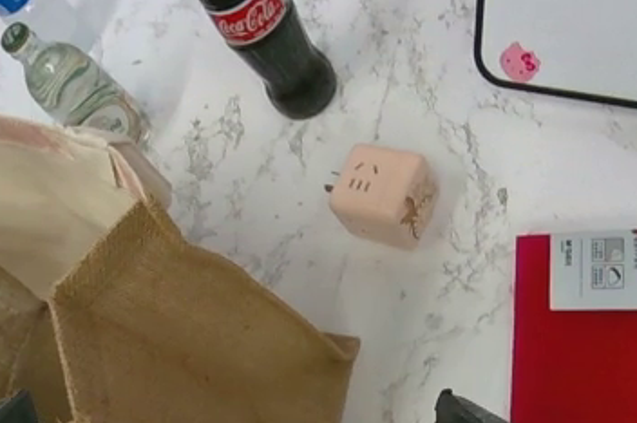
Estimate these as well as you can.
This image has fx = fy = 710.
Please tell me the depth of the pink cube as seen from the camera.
~502 mm
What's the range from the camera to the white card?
~454 mm
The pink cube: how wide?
~74 mm
